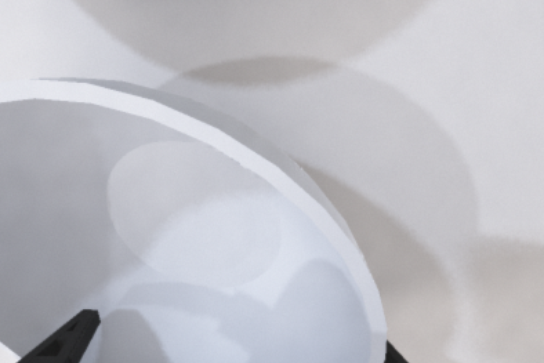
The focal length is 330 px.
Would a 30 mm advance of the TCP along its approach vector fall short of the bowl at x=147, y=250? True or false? False.
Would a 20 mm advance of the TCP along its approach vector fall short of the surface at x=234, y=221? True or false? False.
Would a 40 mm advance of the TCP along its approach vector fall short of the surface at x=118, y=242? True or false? False.
